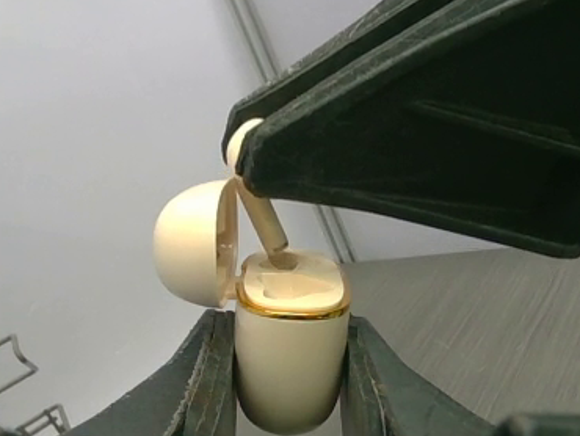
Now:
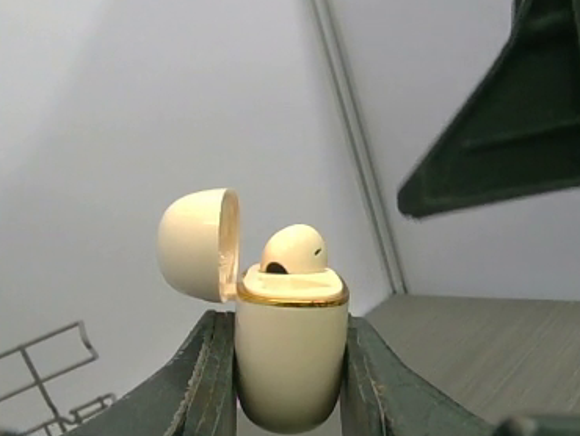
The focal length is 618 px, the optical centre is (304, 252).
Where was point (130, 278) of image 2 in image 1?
[63, 281]
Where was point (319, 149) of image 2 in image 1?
hidden
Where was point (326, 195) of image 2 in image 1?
hidden
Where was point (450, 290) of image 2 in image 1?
[395, 251]
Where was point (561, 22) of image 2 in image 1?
moved
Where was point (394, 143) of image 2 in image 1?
hidden
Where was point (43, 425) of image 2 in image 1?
out of view
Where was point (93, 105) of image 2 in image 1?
out of view
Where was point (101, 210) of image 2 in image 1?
[21, 215]
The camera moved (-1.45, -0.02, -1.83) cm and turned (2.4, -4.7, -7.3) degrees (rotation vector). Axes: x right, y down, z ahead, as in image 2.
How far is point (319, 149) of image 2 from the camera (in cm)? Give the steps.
Same point in image 1: hidden, so can't triangulate
Depth by eye: about 102.8 cm
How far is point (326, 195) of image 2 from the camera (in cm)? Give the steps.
Same point in image 1: hidden, so can't triangulate
Depth by eye: about 103.9 cm
